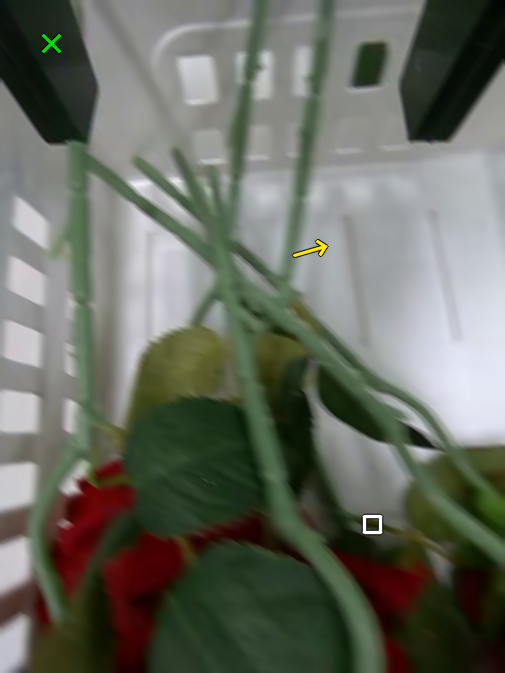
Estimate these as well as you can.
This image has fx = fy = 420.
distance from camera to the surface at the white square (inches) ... 7.4
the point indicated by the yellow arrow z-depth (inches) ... 8.8
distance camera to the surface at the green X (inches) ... 3.2
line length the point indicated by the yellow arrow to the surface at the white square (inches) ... 5.5
